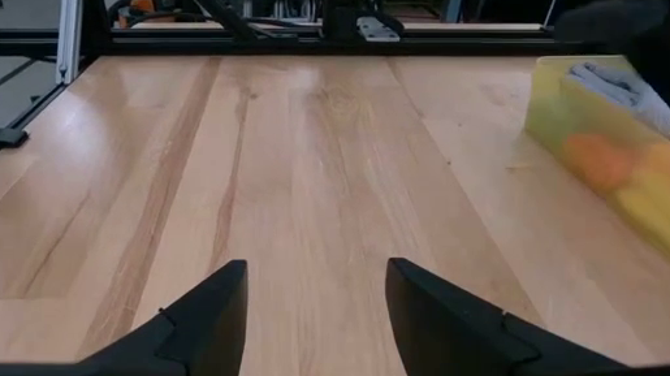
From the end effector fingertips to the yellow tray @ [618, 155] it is 0.319 metres.
